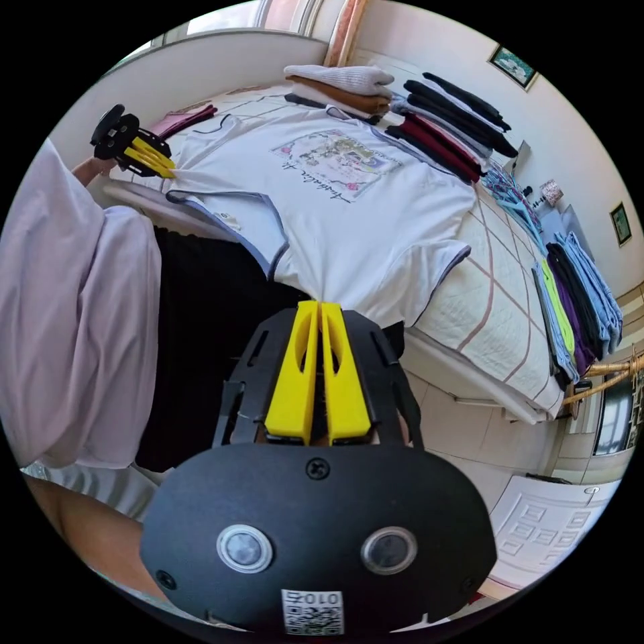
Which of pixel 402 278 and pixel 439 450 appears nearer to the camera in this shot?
pixel 402 278

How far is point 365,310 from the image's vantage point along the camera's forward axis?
23.1 centimetres

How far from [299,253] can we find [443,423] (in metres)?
1.018

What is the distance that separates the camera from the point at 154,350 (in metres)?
0.160

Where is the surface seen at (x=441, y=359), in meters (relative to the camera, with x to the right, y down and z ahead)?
(0.252, 0.065, 0.338)

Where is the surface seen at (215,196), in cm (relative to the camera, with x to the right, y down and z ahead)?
(-18.6, -23.5, 25.6)

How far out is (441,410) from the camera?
769 millimetres

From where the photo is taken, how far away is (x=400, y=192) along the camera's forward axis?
10.43 inches

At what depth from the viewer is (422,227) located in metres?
0.255

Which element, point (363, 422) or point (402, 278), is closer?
point (363, 422)

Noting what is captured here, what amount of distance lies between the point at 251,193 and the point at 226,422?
320 millimetres

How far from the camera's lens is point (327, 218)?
9.55 inches

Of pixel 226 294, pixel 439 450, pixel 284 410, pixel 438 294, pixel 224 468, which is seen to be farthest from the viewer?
pixel 439 450

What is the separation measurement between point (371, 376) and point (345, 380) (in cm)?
1.1

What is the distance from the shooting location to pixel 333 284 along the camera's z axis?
0.230m

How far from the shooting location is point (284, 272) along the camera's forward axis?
23.0cm

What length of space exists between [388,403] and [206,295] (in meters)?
0.231

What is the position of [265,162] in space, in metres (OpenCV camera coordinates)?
(-0.093, -0.285, 0.242)

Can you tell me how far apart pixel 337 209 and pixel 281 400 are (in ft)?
0.879

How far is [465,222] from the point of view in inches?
11.72

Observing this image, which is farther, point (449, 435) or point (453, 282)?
point (449, 435)

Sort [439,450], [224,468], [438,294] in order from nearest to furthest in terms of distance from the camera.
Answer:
[224,468], [438,294], [439,450]

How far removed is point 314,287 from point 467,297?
25.4 cm
